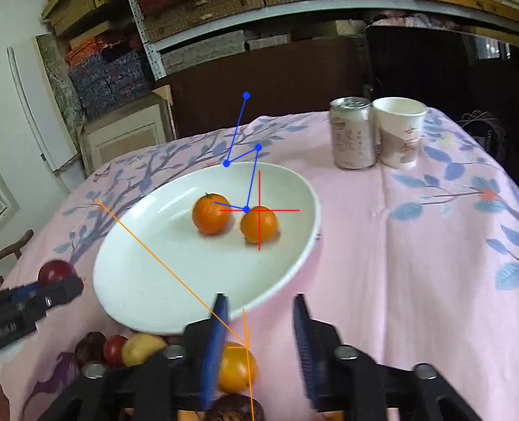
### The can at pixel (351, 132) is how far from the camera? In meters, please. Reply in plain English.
About 0.321 m from the camera.

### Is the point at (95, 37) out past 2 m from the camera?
no

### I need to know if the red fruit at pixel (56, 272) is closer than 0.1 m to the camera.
no

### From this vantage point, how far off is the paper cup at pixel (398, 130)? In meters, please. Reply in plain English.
0.294 m, roughly.

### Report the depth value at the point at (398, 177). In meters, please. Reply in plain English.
That's 0.314 m.

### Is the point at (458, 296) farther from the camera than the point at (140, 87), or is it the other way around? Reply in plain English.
the point at (140, 87)

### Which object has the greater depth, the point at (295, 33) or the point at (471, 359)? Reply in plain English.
I think the point at (295, 33).

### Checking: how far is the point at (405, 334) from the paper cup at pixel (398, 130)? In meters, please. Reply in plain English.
I'd say 0.243 m.

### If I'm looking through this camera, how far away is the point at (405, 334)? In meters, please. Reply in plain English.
Roughly 0.162 m.

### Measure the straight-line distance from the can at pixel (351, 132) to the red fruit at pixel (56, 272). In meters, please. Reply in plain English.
Close to 0.356 m.

